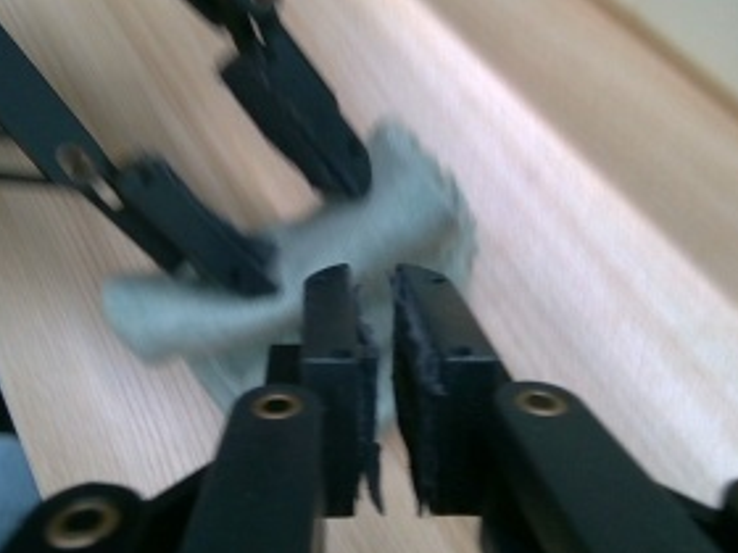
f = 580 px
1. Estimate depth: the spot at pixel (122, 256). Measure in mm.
167 mm
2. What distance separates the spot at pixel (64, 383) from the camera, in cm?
15.3 cm
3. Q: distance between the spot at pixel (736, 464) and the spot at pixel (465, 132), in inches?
4.4 in
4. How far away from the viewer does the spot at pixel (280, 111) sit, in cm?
12.3 cm
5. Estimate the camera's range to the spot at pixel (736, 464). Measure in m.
0.140 m
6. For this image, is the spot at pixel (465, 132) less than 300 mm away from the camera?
yep
